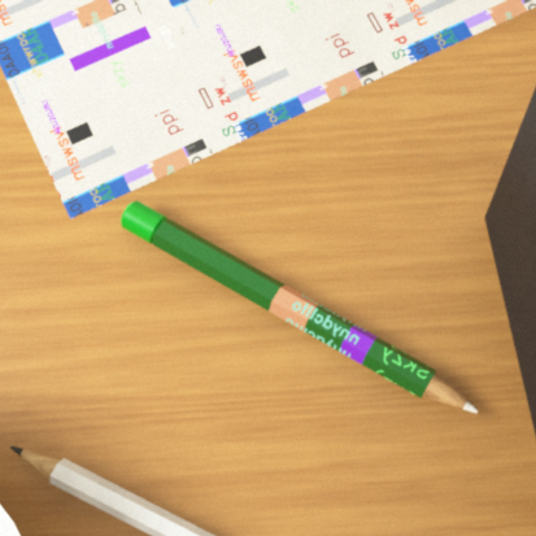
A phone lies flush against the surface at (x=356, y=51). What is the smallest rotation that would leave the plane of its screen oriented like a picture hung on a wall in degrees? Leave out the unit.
90

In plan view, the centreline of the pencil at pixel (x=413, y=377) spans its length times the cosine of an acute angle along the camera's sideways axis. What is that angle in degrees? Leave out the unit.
32

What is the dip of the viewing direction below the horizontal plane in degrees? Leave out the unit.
72

